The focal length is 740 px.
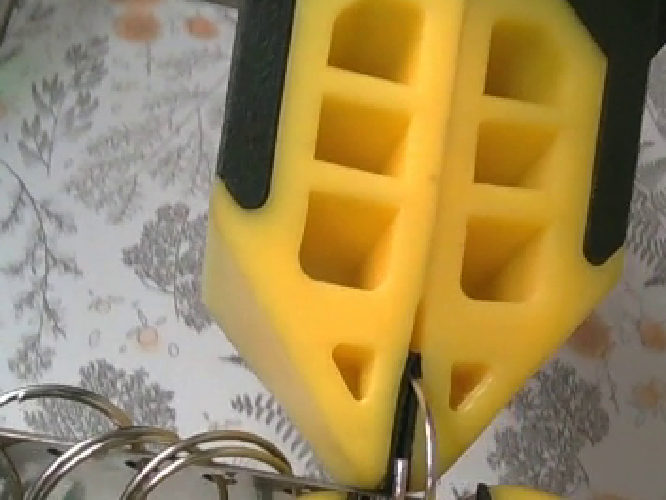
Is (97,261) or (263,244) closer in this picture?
(263,244)

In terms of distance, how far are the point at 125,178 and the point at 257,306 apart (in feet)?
1.084

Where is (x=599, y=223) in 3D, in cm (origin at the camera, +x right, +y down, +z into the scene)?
(3.3, -0.3, 8.9)

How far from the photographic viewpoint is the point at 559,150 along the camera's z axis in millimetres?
89

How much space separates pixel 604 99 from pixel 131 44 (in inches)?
16.38

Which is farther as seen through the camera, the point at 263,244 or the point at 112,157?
the point at 112,157

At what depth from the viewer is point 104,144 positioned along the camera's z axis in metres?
0.409

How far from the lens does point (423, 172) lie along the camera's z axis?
0.085 m

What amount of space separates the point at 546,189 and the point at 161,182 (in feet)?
1.087

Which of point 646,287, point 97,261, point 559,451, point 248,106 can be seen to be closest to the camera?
point 248,106

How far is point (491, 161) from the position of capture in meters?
0.093

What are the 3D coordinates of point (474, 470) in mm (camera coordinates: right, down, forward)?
(63, 98, 323)

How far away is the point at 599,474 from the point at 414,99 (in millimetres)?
295

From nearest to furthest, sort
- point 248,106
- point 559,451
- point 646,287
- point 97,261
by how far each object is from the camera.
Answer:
point 248,106, point 559,451, point 97,261, point 646,287

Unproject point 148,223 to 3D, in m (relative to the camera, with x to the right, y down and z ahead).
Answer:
(-0.092, -0.013, 0.382)

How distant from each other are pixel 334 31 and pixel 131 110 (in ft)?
1.193

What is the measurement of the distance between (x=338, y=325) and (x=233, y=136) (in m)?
0.024

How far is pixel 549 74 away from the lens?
91 millimetres

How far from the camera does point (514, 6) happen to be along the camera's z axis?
88mm

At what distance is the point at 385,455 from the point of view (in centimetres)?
8.5

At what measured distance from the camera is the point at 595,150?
9.0cm

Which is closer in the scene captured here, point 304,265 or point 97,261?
point 304,265

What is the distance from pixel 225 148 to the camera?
0.272 feet
